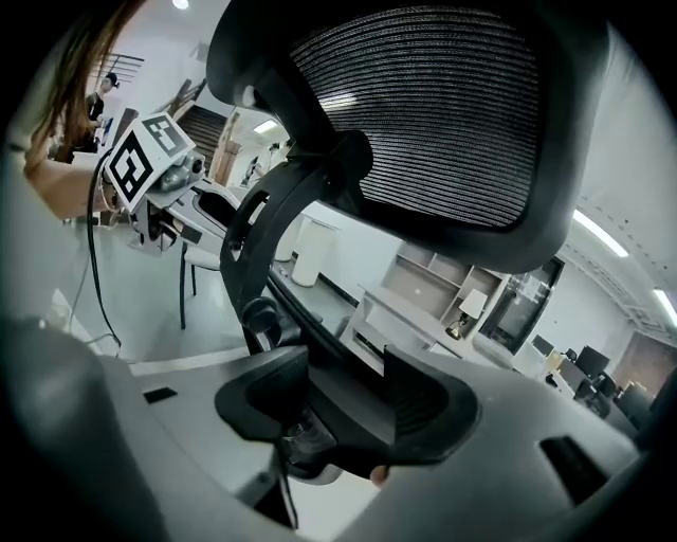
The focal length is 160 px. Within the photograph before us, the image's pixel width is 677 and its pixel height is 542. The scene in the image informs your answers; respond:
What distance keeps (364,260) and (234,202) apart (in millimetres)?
1596

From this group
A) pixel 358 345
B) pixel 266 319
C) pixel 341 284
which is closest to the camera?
pixel 266 319

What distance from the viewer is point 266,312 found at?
0.10 metres

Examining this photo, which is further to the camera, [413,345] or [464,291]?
[413,345]

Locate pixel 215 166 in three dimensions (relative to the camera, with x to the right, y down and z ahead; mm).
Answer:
(-2414, -1964, 2273)

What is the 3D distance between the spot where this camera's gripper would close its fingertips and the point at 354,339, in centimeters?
167.7

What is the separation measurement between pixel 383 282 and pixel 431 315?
20.84 inches

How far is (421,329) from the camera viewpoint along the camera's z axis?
3.191 feet

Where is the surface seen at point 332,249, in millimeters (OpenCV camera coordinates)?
(-117, -258, 2009)

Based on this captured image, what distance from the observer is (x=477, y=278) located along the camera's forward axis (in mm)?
1046

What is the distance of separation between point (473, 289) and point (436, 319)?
417 mm

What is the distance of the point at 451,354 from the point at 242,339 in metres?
1.32

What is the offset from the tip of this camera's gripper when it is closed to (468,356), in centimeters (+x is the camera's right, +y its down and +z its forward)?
(83.6, 51.6, 71.3)

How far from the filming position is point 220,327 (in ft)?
2.72

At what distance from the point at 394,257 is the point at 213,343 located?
1.50 metres

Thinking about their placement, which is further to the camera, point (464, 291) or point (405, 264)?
point (405, 264)

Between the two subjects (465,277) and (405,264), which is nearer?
(465,277)

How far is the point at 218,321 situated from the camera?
33.86 inches

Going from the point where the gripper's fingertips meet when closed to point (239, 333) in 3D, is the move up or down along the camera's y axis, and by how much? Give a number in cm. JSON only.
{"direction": "down", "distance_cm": 35.1}

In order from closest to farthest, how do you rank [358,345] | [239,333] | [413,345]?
1. [239,333]
2. [413,345]
3. [358,345]

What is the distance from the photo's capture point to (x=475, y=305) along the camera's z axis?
36.16 inches

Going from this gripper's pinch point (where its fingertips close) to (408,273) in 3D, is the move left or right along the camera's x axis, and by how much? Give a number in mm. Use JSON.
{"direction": "right", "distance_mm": 633}

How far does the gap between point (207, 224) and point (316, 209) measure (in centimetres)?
227.1

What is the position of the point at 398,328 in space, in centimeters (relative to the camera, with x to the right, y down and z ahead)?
(53.4, 56.0, 142.9)

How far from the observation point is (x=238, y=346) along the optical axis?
794 millimetres

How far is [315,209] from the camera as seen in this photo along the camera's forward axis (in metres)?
2.25

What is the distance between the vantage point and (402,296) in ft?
4.82
